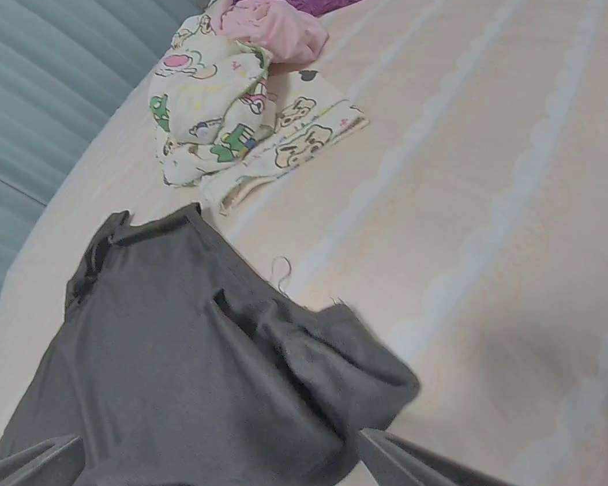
How far does the camera sit from the surface at (133, 482)? Answer in a sentence. Relative to the camera, the surface at (133, 482) sits at a depth of 13.5 cm.
If I'm looking through this camera, how far away is the surface at (72, 54)? Answer in a sentence. The photo places the surface at (72, 54) at a depth of 102.4 cm.
I'd like the distance from the camera to the surface at (310, 58). Answer in a sentence. The camera is separated from the surface at (310, 58) by 31.8 cm.
depth of the surface at (225, 231)
Answer in a sentence. From where the picture was taken, the surface at (225, 231) is about 24.2 cm away.
Range to the surface at (68, 196)? Answer in a sentence. The z-distance from the camera to the surface at (68, 196) is 74.1 cm.
The surface at (262, 53) closer than the surface at (190, 292)? Return a boolean. False
how far is the surface at (310, 58) from the surface at (133, 482) in real life
Answer in a sentence. The distance separating the surface at (133, 482) and the surface at (310, 58) is roughly 42.3 cm.
What is the Euclidean distance between the surface at (190, 292) and the surface at (225, 231)? Answer in a sentence. The direct distance between the surface at (190, 292) and the surface at (225, 231) works out to 5.8 cm.
